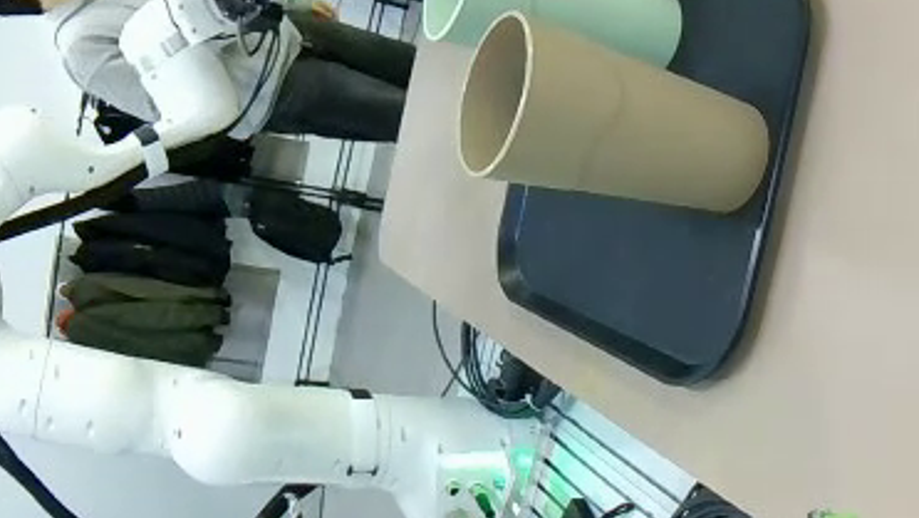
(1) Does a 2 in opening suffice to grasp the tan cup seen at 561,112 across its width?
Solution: no
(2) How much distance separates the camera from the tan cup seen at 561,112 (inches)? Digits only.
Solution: 16.6
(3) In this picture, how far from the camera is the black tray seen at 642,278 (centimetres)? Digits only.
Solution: 59.0
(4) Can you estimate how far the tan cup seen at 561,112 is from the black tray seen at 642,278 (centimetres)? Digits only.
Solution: 19.4
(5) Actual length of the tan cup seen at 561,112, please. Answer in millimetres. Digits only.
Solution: 172
